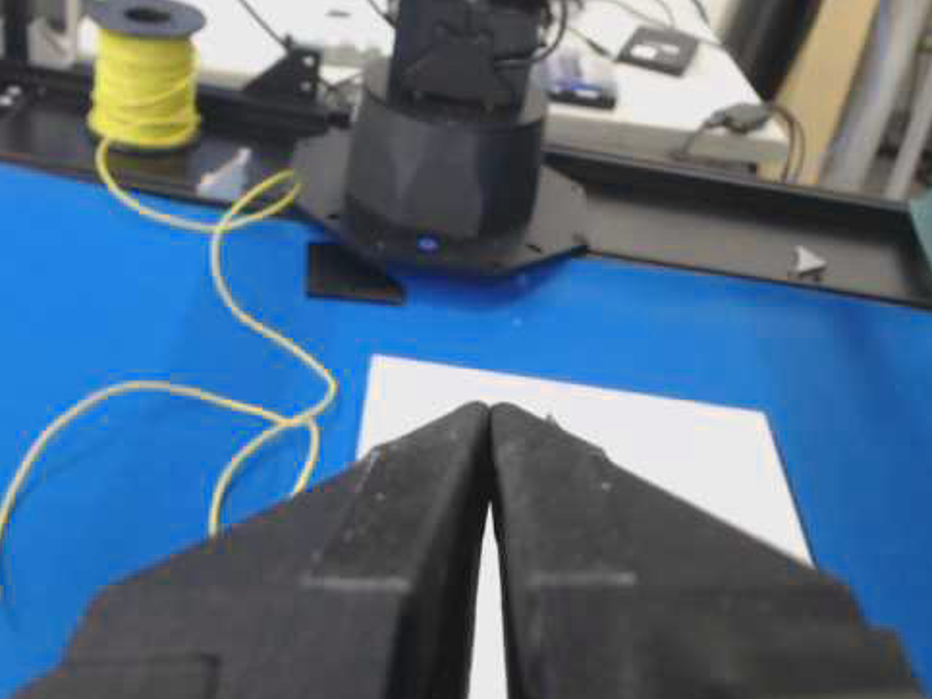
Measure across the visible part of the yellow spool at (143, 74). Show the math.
True span ≈ 6.5 cm
Edge pixels: (93, 73), (195, 76)
Span in the image = √((195 − 93)² + (76 − 73)²) = 102 px
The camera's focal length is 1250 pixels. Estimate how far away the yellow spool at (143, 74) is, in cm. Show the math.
Distance from the camera = focal length × true span ÷ span in the image = 1250 × 6.5 ÷ 102 = 79.7 cm
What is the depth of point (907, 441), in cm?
69.4
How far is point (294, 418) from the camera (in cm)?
60.9
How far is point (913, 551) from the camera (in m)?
0.608
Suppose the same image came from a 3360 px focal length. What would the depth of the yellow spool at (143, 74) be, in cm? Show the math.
Distance from the camera = focal length × true span ÷ span in the image = 3360 × 6.5 ÷ 102 = 214.1 cm
